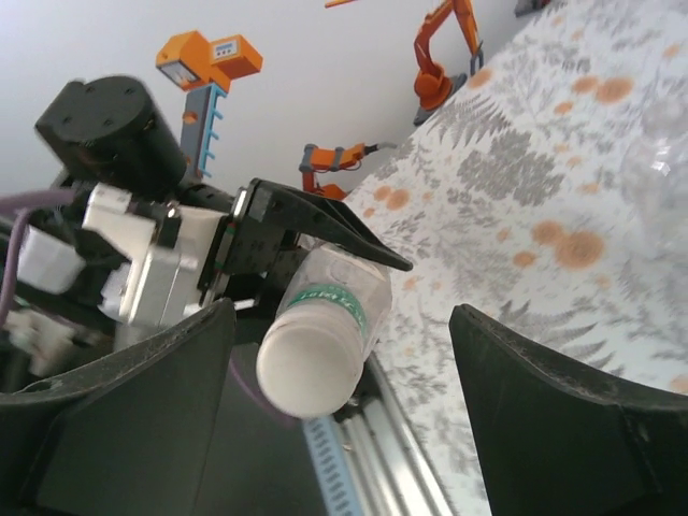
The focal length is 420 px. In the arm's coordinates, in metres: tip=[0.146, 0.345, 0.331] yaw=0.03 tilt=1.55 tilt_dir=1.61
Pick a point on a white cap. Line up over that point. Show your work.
White cap: at (309, 366)
Spot straight below the gripper: (573, 473)
Error right in the picture ≈ -0.023 m
Error up in the picture ≈ -0.010 m, after correcting for the viewing angle (in raw pixels, the point is above the landing spot)
Picture right, in the arm's axes = (cos(yaw), sin(yaw)) = (cos(0.03), sin(0.03)) = (1.000, 0.030)
Picture up, in the arm's axes = (-sin(yaw), cos(yaw)) = (-0.030, 1.000)
Move = error right × picture right + error up × picture up = -0.023 × (1.000, 0.030) + (-0.010) × (-0.030, 1.000) = (-0.023, -0.011) m
Target = tip + move = (0.146, 0.345) + (-0.023, -0.011) = (0.123, 0.334) m
Distance to move = √((-0.023)² + (-0.011)²) = 0.025 m
Lined up before moving (within 0.02 m)? 0.025 ≥ 0.02, so no
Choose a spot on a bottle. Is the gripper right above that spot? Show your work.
Bottle: at (656, 160)
Spot straight below the gripper: (573, 473)
Error right in the picture ≈ 0.143 m
Error up in the picture ≈ 0.166 m
Picture right, in the arm's axes = (cos(yaw), sin(yaw)) = (cos(0.03), sin(0.03)) = (1.000, 0.030)
Picture up, in the arm's axes = (-sin(yaw), cos(yaw)) = (-0.030, 1.000)
Move = error right × picture right + error up × picture up = 0.143 × (1.000, 0.030) + 0.166 × (-0.030, 1.000) = (0.138, 0.170) m
Target = tip + move = (0.146, 0.345) + (0.138, 0.170) = (0.284, 0.515) m
Distance to move = √(0.138² + 0.170²) = 0.219 m
Lined up (within 0.02 m)? 0.219 ≥ 0.02, so no
